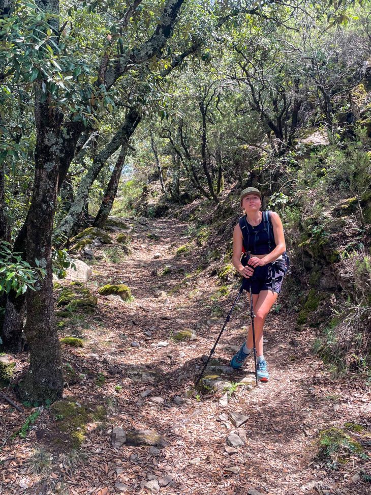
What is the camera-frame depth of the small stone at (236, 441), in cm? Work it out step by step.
Opposite edges: (226, 441), (244, 441)
Real size across the view: about 17.9 cm
Size in pixels = 244 - 226 = 18 px
Focal length: about 350 px
Depth = focal length * real size / size in pixels = 350 * 17.9 / 18 = 348.1 cm
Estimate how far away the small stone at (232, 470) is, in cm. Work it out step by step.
Opposite edges: (224, 468), (239, 471)
Real size across the view: about 14.4 cm
Size in pixels = sqrt((239 - 224)^2 + (471 - 468)^2) = 15 px
Depth = focal length * real size / size in pixels = 350 * 14.4 / 15 = 336.0 cm
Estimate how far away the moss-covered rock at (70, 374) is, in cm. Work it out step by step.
Opposite edges: (63, 364), (76, 383)
Real size across the view: about 28.9 cm
Size in pixels = sqrt((76 - 63)^2 + (383 - 364)^2) = 23 px
Depth = focal length * real size / size in pixels = 350 * 28.9 / 23 = 439.8 cm
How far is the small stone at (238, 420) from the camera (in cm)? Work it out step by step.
Opposite edges: (229, 418), (248, 418)
Real size across the view: about 21.7 cm
Size in pixels = 248 - 229 = 19 px
Depth = focal length * real size / size in pixels = 350 * 21.7 / 19 = 399.7 cm
